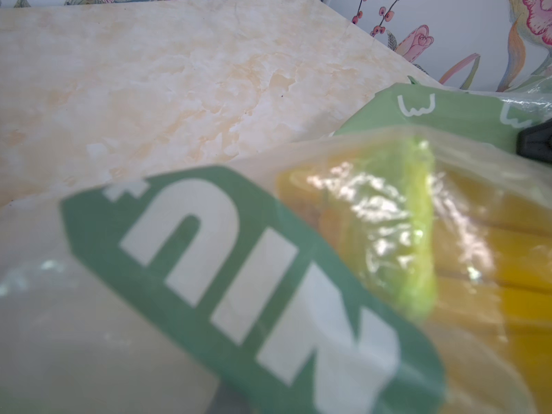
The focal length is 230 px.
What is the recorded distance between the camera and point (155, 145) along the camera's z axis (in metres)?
0.18

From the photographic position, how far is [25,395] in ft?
0.32

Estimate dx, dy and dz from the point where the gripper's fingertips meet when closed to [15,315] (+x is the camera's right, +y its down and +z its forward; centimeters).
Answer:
(-12.5, 0.4, 1.3)

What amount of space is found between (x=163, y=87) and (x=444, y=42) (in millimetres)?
517

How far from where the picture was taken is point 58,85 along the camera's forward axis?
0.19 metres

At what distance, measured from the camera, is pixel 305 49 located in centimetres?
34.8

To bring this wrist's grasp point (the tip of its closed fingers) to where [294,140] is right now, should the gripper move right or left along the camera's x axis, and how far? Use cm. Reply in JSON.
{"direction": "right", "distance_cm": 2.5}

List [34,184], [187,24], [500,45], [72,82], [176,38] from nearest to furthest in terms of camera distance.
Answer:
[34,184]
[72,82]
[176,38]
[187,24]
[500,45]

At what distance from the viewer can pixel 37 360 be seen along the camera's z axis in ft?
0.34

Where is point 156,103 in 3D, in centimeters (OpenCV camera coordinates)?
(-11.3, -9.1, 20.8)

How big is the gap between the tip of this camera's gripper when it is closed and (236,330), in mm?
10

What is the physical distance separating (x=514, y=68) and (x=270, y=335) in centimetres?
57.4

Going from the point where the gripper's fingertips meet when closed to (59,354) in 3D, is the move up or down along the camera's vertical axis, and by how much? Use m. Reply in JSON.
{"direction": "down", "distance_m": 0.020}

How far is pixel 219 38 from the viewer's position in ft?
0.98

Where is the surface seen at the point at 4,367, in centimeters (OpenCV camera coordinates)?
(-12.6, 7.0, 10.0)

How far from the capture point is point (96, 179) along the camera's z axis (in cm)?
15.5

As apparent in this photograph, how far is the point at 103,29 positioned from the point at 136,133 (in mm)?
165

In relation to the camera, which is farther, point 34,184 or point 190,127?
point 190,127

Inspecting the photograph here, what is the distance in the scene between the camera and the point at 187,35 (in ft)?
0.93

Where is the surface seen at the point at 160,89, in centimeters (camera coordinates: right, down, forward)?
(-11.5, -10.9, 21.9)

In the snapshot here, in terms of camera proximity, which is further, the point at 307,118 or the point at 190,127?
the point at 307,118

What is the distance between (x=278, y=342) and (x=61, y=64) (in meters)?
0.29

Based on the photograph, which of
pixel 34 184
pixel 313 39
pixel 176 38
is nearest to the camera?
pixel 34 184

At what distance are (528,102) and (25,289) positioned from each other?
1.021 feet

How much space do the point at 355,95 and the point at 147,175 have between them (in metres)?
0.28

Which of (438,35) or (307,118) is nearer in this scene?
(307,118)

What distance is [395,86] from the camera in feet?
0.61
